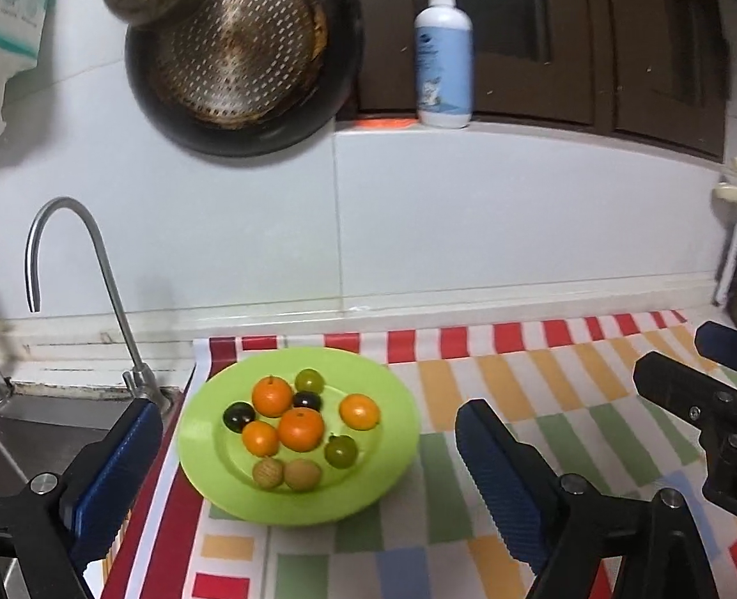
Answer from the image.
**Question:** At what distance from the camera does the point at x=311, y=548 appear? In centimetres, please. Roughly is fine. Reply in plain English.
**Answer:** In this image, the depth of the point at x=311, y=548 is roughly 24 cm.

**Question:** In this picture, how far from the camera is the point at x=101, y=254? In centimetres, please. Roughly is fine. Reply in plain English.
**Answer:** From the viewpoint of this photo, the point at x=101, y=254 is 28 cm away.

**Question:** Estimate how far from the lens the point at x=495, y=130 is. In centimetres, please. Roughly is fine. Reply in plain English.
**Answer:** Measured from the camera, the point at x=495, y=130 is 39 cm away.

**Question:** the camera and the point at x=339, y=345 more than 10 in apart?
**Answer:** yes

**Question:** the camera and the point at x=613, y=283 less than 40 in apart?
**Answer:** yes

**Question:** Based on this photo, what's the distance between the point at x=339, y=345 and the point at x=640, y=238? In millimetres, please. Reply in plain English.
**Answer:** Measured point to point, the point at x=339, y=345 and the point at x=640, y=238 are 454 mm apart.

